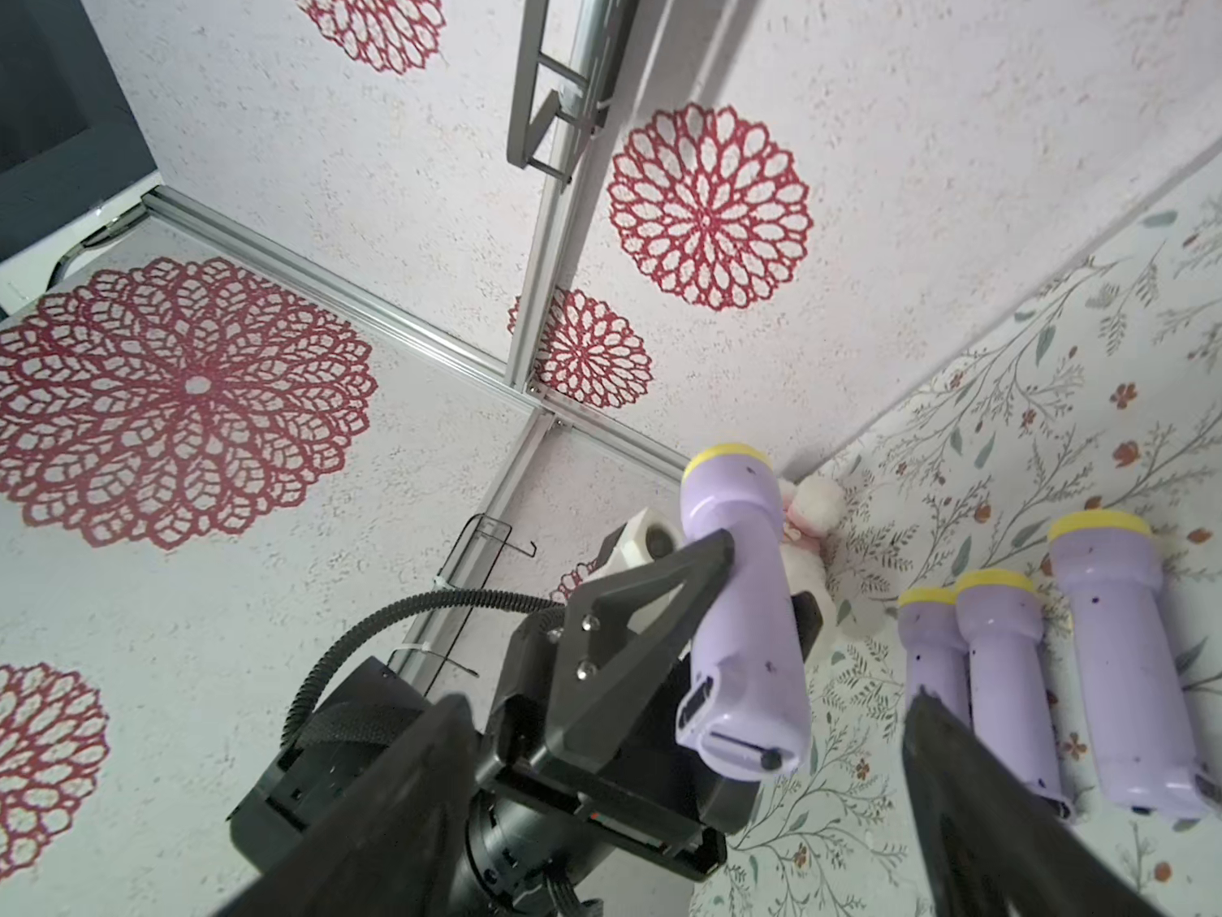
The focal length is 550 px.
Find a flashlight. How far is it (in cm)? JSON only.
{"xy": [746, 702], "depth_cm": 14.9}
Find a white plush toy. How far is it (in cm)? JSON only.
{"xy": [817, 499], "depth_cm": 57.9}
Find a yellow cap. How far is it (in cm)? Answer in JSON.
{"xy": [1087, 519], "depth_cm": 28.3}
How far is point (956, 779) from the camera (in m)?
0.077
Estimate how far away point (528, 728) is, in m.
0.181
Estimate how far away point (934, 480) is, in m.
0.481
